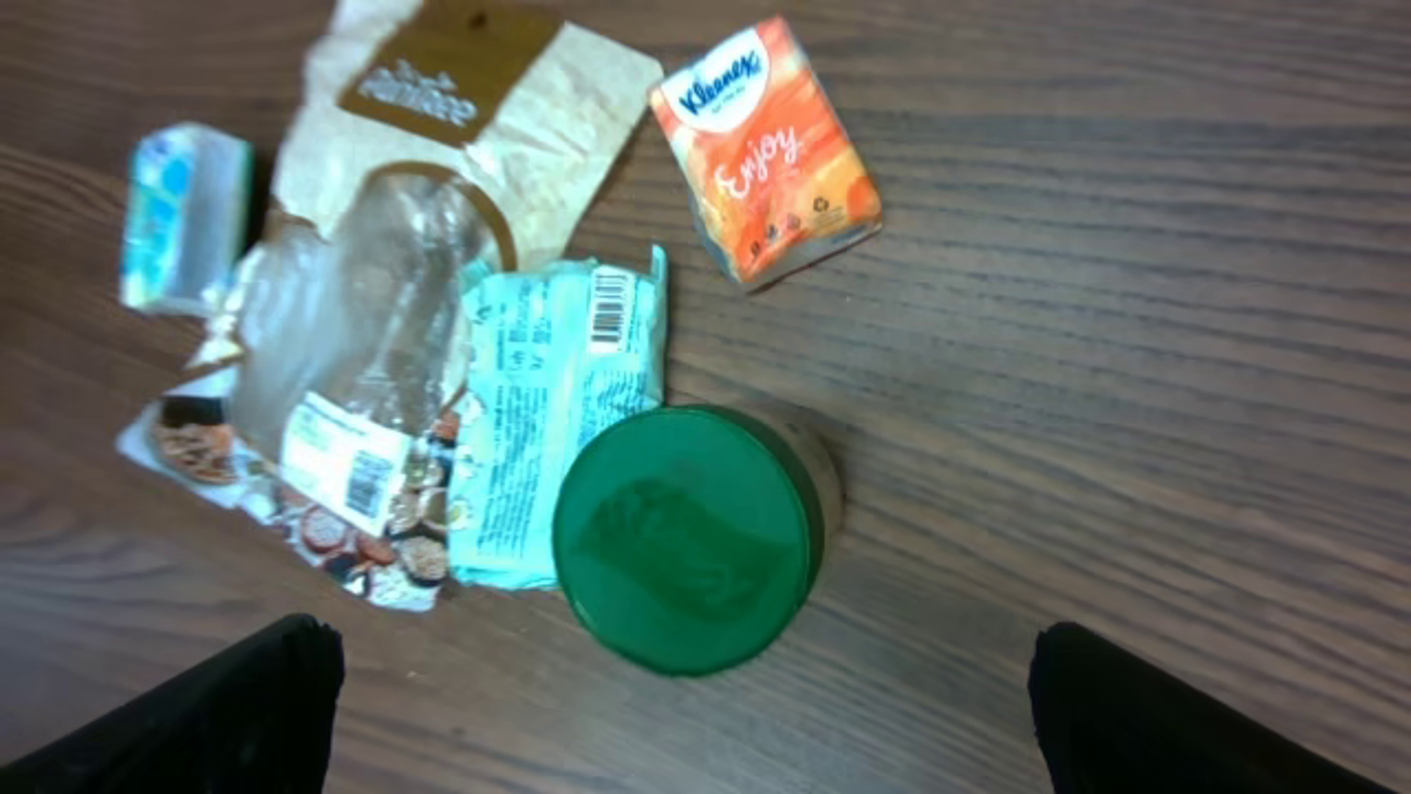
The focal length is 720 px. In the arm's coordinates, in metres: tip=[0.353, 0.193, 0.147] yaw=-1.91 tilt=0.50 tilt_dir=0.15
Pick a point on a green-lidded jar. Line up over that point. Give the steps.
Green-lidded jar: pixel (686, 537)
Where the gripper would land: (779, 547)
Gap right in the image ≈ -0.022 m
Gap up in the image ≈ 0.001 m
Image right, in the arm's axes = (cos(yaw), sin(yaw)) = (cos(-1.91), sin(-1.91)) = (-0.333, -0.943)
Image up, in the arm's axes = (-sin(yaw), cos(yaw)) = (0.943, -0.333)
Move = gap right * image right + gap up * image up = -0.022 * (-0.333, -0.943) + 0.001 * (0.943, -0.333) = (0.008, 0.020) m
Target = tip + move = (0.353, 0.193) + (0.008, 0.020) = (0.361, 0.213) m
Distance to move = sqrt(0.008^2 + 0.020^2) = 0.022 m
Lined up before the move (within 0.02 m)? 0.022 >= 0.02, so no
